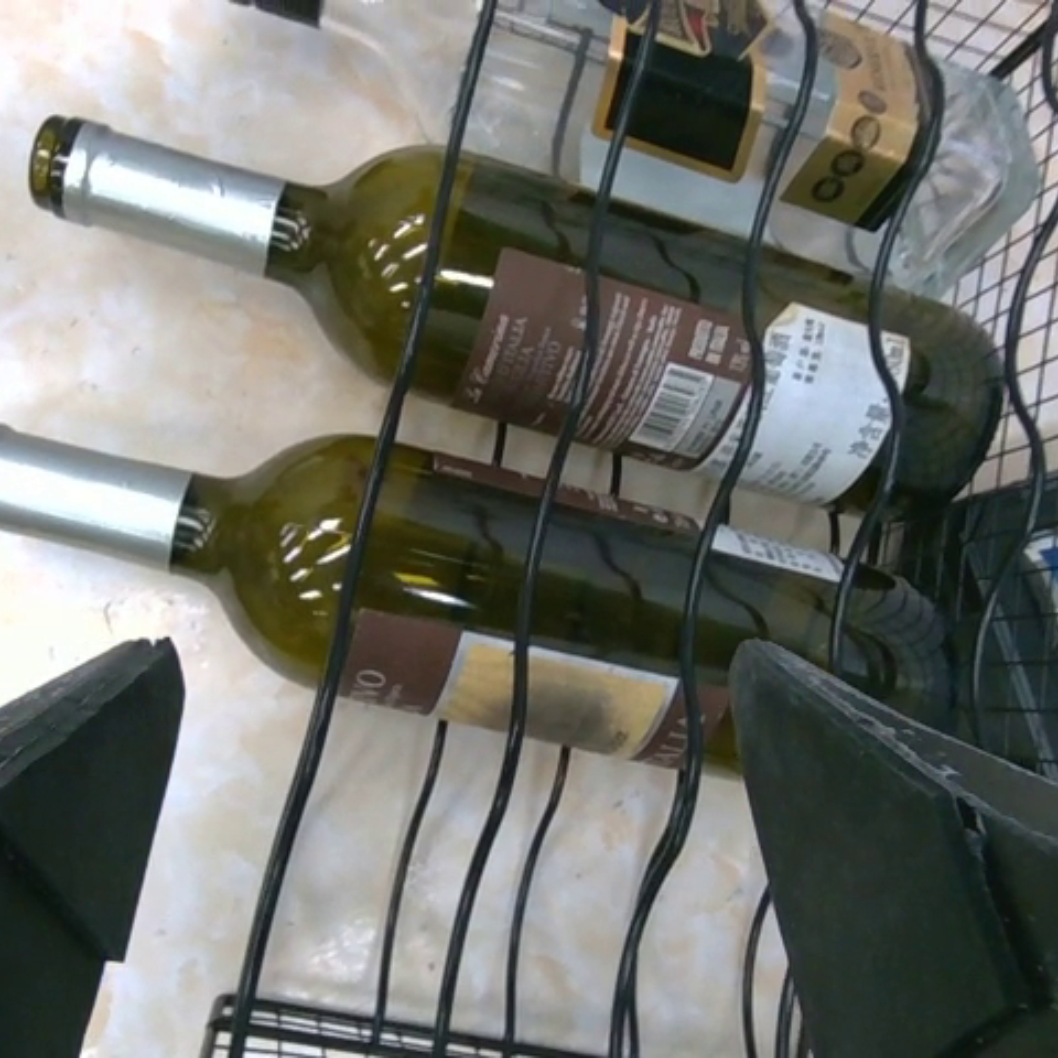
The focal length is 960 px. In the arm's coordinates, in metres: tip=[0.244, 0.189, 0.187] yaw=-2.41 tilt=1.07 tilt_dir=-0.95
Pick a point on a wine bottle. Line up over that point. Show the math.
Wine bottle: pixel (254, 530)
Going straight down, the gripper lands at: (376, 689)
Error right in the picture ≈ -0.033 m
Error up in the picture ≈ 0.041 m
Picture right, in the arm's axes = (cos(yaw), sin(yaw)) = (cos(-2.41), sin(-2.41)) = (-0.744, -0.668)
Picture up, in the arm's axes = (-sin(yaw), cos(yaw)) = (0.668, -0.744)
Move = error right × picture right + error up × picture up = -0.033 × (-0.744, -0.668) + 0.041 × (0.668, -0.744) = (0.052, -0.008) m
New position = tip + move = (0.244, 0.189) + (0.052, -0.008) = (0.296, 0.181) m
Distance to move = √(0.052² + (-0.008)²) = 0.053 m
Lined up before the move (within 0.02 m)? 0.053 ≥ 0.02, so no
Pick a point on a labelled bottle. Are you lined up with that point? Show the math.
Labelled bottle: pixel (721, 93)
Going straight down, the gripper lands at: (376, 689)
Error right in the picture ≈ 0.097 m
Error up in the picture ≈ 0.176 m
Picture right, in the arm's axes = (cos(yaw), sin(yaw)) = (cos(-2.41), sin(-2.41)) = (-0.744, -0.668)
Picture up, in the arm's axes = (-sin(yaw), cos(yaw)) = (0.668, -0.744)
Move = error right × picture right + error up × picture up = 0.097 × (-0.744, -0.668) + 0.176 × (0.668, -0.744) = (0.045, -0.196) m
New position = tip + move = (0.244, 0.189) + (0.045, -0.196) = (0.289, -0.007) m
Distance to move = √(0.045² + (-0.196)²) = 0.201 m
Lined up (within 0.02 m)? 0.201 ≥ 0.02, so no
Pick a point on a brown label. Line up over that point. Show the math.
Brown label: pixel (668, 375)
Going straight down, the gripper lands at: (376, 689)
Error right in the picture ≈ 0.080 m
Error up in the picture ≈ 0.087 m
Picture right, in the arm's axes = (cos(yaw), sin(yaw)) = (cos(-2.41), sin(-2.41)) = (-0.744, -0.668)
Picture up, in the arm's axes = (-sin(yaw), cos(yaw)) = (0.668, -0.744)
Move = error right × picture right + error up × picture up = 0.080 × (-0.744, -0.668) + 0.087 × (0.668, -0.744) = (-0.001, -0.118) m
New position = tip + move = (0.244, 0.189) + (-0.001, -0.118) = (0.243, 0.071) m
Distance to move = √((-0.001)² + (-0.118)²) = 0.118 m
Lined up before the move (within 0.02 m)? 0.118 ≥ 0.02, so no
